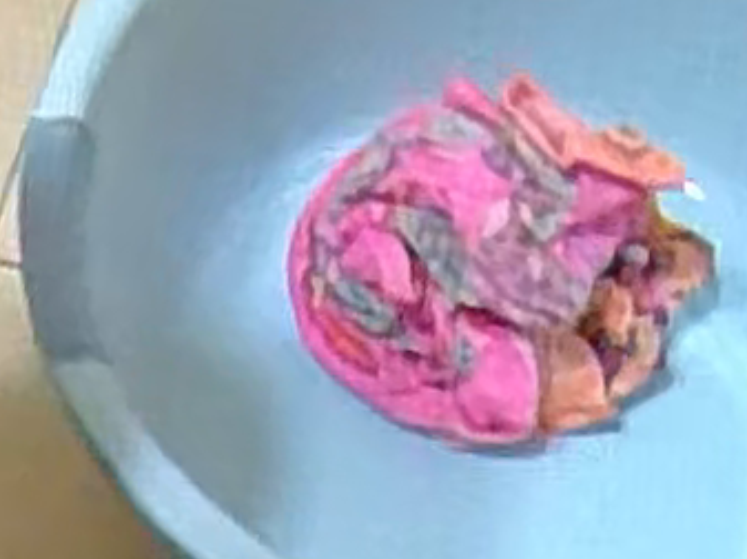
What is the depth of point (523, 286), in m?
0.588
